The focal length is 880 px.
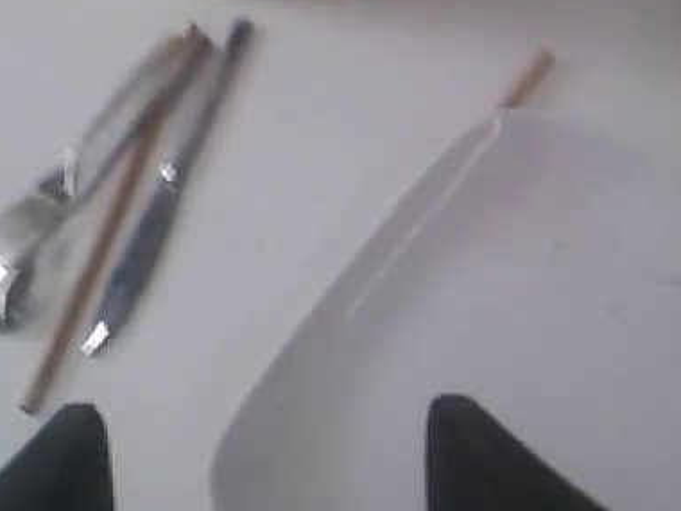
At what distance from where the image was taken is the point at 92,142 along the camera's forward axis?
477 millimetres

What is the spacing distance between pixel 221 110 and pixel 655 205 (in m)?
0.22

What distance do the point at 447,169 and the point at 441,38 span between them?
0.330 feet

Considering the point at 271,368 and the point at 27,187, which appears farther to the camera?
the point at 27,187

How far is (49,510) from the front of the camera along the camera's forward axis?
3.32 inches

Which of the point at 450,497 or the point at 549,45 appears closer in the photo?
the point at 450,497

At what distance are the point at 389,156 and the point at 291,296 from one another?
92mm

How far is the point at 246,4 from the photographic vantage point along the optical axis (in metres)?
0.52

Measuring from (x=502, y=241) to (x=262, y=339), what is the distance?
0.387 feet

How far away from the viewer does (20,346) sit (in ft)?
1.35

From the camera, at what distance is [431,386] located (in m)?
0.38

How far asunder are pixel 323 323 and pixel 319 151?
0.11 meters

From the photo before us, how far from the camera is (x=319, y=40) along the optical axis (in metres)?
0.50

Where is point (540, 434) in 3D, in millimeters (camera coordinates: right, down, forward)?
(78, 71, 363)

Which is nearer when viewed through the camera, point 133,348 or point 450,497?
point 450,497

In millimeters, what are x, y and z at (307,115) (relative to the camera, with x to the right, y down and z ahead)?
(-18, -75, 470)

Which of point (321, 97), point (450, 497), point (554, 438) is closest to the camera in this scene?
point (450, 497)

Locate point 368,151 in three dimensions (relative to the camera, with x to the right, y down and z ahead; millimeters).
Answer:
(14, -53, 452)

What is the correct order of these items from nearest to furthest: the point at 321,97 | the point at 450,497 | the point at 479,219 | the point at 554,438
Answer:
1. the point at 450,497
2. the point at 554,438
3. the point at 479,219
4. the point at 321,97

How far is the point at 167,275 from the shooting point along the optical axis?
425 mm

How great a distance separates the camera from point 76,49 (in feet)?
1.72

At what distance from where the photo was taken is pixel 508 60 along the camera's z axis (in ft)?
1.55

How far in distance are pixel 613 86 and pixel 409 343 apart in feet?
0.57
